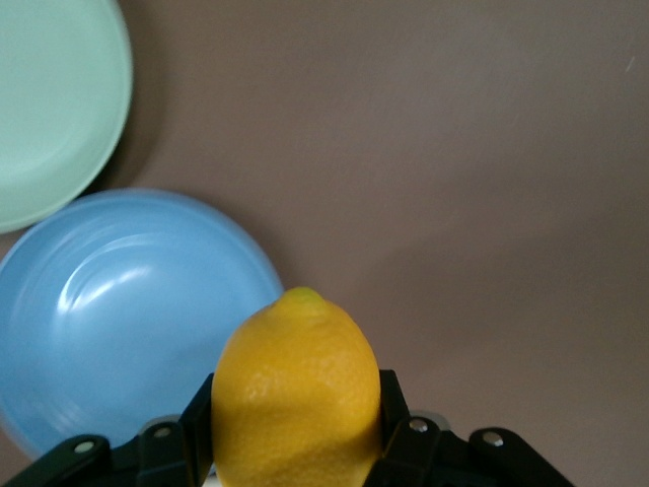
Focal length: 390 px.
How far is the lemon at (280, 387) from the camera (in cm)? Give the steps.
True span: about 5.6 cm
Opposite edges: (212, 387), (379, 387)
Span in the image = 379 - 212 = 167 px
Distance = focal length * true span / span in the image = 390 * 5.6 / 167 = 13.1 cm
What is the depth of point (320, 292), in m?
0.286
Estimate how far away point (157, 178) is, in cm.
27.4
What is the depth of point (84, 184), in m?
0.249
